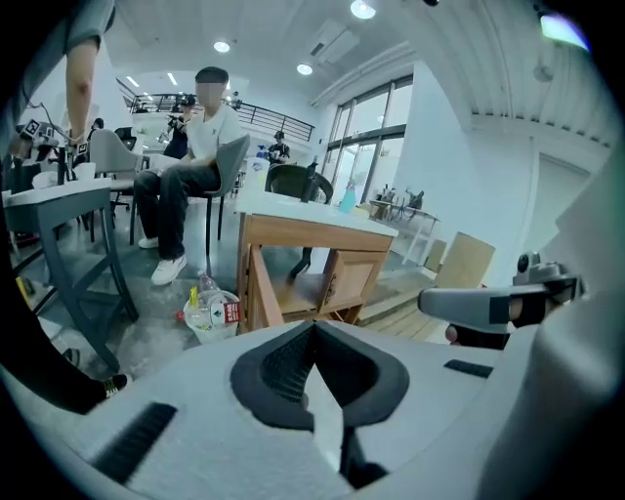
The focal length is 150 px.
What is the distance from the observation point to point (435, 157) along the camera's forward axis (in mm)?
1830

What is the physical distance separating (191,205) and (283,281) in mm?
2395

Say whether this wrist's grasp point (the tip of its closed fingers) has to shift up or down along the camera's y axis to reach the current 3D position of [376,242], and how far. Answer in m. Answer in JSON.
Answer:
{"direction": "up", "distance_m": 0.071}

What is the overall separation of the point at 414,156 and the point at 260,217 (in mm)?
3207

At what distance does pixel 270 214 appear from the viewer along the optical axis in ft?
1.05

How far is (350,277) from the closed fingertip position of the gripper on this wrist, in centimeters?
47.1

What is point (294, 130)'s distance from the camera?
498.1 centimetres

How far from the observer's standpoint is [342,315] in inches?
33.44

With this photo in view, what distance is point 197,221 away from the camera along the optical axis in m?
1.43

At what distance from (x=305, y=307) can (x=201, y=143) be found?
1.10 meters

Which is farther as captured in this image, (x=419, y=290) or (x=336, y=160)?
(x=336, y=160)

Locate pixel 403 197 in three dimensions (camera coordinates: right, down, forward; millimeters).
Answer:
(1289, -688, 1786)

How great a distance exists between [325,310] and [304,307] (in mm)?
94

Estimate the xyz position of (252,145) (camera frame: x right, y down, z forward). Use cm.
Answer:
(-213.5, -372.9, 457.6)

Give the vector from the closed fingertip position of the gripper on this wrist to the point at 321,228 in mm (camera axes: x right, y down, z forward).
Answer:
(22, -106, 287)

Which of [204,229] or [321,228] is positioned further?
[204,229]

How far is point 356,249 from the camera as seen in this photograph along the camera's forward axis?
0.50 meters

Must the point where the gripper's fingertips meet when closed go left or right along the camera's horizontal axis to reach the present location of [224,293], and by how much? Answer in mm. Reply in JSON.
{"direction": "left", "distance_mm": 436}

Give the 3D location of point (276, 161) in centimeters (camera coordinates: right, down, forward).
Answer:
(-60.9, -154.8, 240.2)

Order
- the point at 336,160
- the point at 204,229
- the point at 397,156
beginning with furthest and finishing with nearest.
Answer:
the point at 336,160, the point at 397,156, the point at 204,229

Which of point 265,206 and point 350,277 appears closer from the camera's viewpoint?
point 265,206

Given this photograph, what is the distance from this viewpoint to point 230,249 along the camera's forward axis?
3.562ft

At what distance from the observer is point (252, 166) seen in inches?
20.29

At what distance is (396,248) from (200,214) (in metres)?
3.07

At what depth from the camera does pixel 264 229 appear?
329mm

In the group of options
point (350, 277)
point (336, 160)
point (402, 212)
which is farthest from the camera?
point (336, 160)

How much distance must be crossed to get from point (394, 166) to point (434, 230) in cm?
181.3
